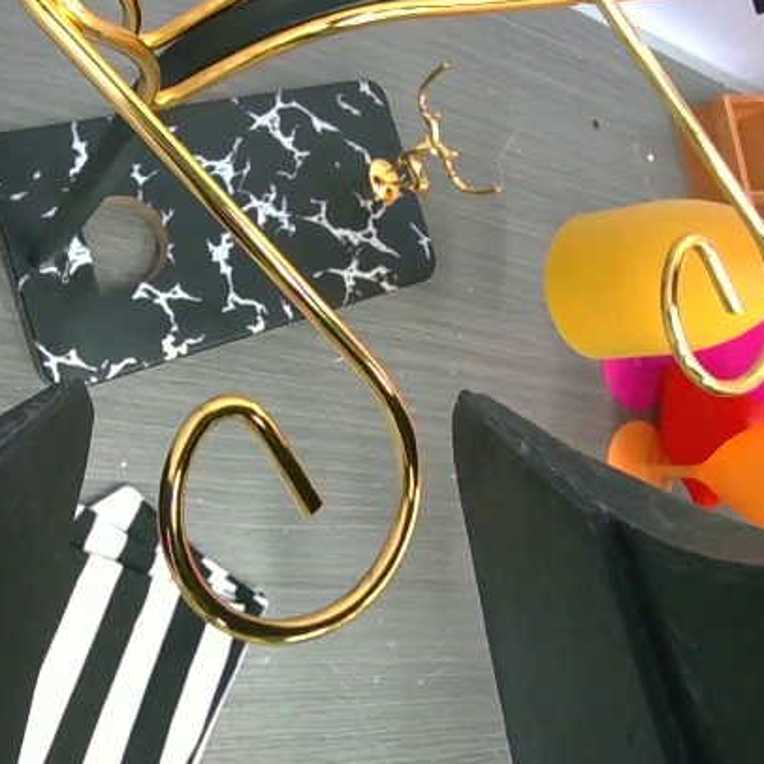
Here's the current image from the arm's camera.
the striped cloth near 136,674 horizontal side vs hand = left
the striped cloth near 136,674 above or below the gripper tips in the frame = below
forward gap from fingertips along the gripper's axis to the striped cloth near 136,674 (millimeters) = 16
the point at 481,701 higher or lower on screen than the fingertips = lower
